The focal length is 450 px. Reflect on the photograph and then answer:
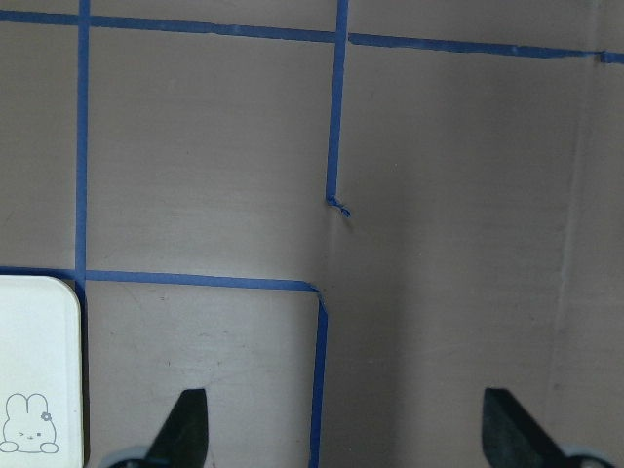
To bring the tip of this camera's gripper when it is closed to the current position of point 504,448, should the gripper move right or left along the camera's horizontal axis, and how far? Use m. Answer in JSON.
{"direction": "right", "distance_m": 0.042}

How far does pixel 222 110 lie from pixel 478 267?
29.3 cm

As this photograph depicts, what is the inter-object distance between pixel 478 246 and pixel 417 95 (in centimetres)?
16.0

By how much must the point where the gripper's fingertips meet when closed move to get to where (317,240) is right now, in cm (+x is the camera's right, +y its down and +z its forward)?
(-1.1, -5.2, 28.3)

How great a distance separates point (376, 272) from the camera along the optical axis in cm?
44.8

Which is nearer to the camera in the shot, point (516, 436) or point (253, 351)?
point (516, 436)

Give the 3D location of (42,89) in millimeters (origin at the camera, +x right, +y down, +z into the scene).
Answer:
(-258, -136, 423)

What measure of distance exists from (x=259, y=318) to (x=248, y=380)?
0.215ft

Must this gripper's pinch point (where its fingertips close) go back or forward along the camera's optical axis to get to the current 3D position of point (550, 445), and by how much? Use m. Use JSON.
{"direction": "back", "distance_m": 0.048}

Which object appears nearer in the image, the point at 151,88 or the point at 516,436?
the point at 516,436

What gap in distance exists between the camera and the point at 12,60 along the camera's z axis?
0.420m

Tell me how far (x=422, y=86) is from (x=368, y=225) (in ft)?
0.471

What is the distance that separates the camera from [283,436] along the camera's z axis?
1.513ft

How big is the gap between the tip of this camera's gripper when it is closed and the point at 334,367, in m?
0.305

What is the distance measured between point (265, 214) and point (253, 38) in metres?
0.167

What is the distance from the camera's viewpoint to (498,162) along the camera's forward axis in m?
0.441

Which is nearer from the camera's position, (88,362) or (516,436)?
(516,436)

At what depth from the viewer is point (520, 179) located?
443 mm

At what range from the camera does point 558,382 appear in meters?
0.464

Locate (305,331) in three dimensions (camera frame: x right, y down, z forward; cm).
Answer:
(-1.1, 9.8, 45.2)

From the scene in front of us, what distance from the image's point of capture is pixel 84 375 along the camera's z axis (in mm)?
450

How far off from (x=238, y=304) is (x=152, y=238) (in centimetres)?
10.6

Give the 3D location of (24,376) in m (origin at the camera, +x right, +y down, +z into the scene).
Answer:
(-0.290, 0.143, 0.447)

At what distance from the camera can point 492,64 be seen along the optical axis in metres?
0.432

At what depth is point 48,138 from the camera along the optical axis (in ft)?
1.403
